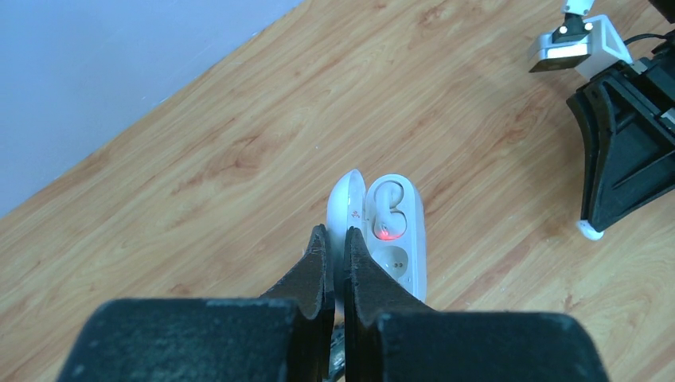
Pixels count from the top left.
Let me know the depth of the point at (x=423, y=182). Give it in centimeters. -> around 38.3 centimeters
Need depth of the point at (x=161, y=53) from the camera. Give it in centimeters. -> around 42.2 centimeters
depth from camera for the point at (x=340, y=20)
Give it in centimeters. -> around 47.2 centimeters
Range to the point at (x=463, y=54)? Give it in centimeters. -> around 42.7 centimeters
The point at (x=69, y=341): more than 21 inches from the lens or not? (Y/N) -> N
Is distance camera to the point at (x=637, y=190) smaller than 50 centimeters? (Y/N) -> Y
